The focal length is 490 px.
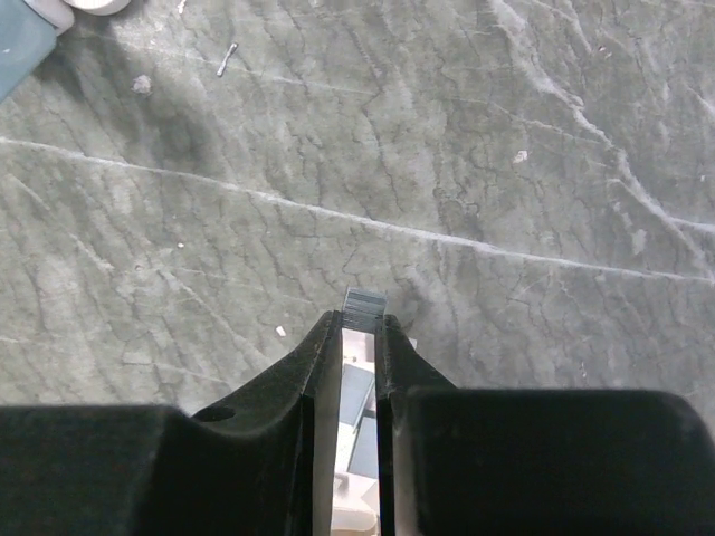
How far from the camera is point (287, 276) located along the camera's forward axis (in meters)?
0.181

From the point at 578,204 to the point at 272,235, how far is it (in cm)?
11.1

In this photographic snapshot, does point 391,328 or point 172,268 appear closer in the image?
point 391,328

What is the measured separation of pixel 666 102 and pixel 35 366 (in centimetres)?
25.3

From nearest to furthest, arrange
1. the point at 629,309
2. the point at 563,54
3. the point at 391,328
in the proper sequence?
the point at 391,328
the point at 563,54
the point at 629,309

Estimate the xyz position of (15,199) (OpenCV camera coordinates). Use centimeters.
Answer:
(-12.2, -2.5, 17.8)

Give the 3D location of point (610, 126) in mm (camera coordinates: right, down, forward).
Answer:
(87, -49, 162)

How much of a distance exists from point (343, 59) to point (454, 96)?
3.9 centimetres

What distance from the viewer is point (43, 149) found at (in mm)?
173

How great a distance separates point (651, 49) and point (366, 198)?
0.107 m

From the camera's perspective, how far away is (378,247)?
17.7 centimetres

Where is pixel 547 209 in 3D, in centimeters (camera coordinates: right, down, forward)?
(6.8, -2.1, 17.0)

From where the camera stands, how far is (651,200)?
0.168m

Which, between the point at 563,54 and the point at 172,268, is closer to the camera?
the point at 563,54

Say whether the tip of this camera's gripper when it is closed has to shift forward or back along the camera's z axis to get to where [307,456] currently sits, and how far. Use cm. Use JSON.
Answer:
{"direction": "back", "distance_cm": 7.4}

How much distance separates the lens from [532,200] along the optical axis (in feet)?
0.557

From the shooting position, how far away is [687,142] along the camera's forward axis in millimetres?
162

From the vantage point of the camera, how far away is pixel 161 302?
0.609 ft

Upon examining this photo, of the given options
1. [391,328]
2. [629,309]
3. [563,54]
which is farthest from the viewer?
[629,309]

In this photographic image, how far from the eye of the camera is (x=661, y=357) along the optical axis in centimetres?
18.3

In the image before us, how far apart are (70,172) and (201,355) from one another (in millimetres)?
81

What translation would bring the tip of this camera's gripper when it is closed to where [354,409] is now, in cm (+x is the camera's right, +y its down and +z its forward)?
(-0.2, 2.8, 0.9)

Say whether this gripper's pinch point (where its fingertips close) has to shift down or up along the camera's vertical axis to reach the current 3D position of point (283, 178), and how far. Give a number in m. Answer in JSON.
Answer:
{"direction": "up", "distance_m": 0.050}

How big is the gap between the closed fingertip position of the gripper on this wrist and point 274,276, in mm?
47

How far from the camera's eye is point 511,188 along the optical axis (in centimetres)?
16.9

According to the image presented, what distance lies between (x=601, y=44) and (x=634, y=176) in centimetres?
4.7

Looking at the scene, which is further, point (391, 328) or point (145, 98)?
point (145, 98)
